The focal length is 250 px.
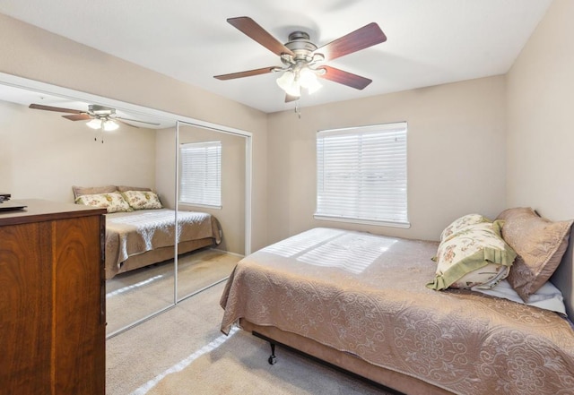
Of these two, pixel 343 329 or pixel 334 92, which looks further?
pixel 334 92

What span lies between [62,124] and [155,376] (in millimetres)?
2032

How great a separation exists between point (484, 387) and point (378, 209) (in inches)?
86.2

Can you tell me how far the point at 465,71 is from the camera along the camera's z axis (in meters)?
2.46

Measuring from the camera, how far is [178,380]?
1.71 meters

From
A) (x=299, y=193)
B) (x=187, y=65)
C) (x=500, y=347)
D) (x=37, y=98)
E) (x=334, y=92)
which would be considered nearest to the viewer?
(x=500, y=347)

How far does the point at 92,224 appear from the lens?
46.0 inches

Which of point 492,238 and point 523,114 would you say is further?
point 523,114

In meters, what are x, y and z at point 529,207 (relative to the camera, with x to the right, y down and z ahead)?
(1.85, 0.08, 1.92)

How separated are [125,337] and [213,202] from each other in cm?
167

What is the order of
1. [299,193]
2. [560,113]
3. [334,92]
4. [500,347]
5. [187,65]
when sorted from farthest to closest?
[299,193] > [334,92] > [187,65] > [560,113] > [500,347]

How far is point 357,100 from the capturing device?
3270 mm

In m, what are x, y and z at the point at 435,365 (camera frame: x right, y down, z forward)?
(0.76, 0.86, 1.28)

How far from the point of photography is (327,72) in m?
1.95

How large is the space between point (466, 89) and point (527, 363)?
259 cm

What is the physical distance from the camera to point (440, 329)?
128cm

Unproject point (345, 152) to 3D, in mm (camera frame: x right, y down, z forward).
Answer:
(798, -609, 3402)

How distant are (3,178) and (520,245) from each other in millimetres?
3322

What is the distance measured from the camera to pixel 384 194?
316 cm

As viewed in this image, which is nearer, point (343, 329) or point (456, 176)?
point (343, 329)

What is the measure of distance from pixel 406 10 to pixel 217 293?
3164mm

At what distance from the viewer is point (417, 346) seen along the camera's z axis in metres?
1.33

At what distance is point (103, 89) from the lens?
2.09 metres
